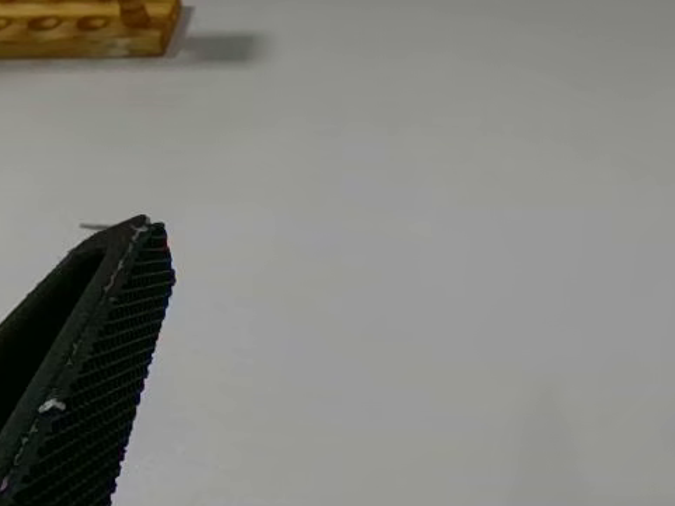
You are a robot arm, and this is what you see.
Looking at point (89, 299) and point (215, 278), the one further back is point (215, 278).
Taking depth into account, point (89, 299) and point (215, 278) are 12 inches apart.
Straight-line distance, point (258, 87) to point (121, 118): 3 inches.
Relative to the camera, point (539, 23) sits at a depth of 24 inches.
